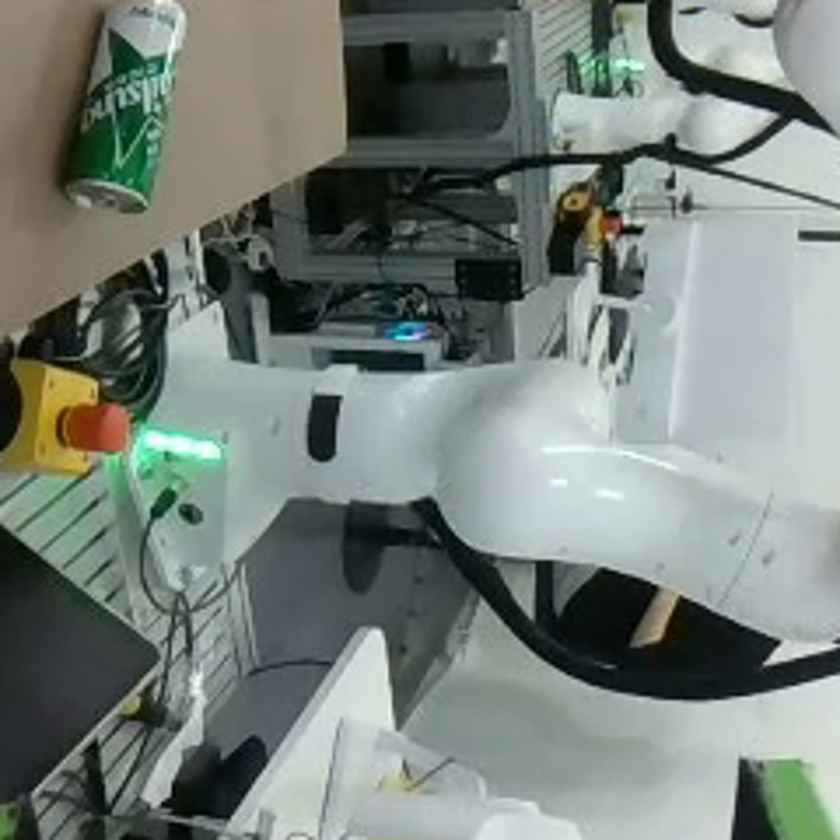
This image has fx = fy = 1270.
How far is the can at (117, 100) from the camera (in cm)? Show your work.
Real size ≈ 5.3 cm
Endpoints: (84, 92), (169, 114)
Apparent size = √((169 − 84)² + (114 − 92)²) = 88 px
Depth = focal length × real size / apparent size = 1270 × 5.3 / 88 = 76.5 cm
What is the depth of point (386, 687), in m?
1.458
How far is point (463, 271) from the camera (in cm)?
305.7
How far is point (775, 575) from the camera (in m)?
0.947
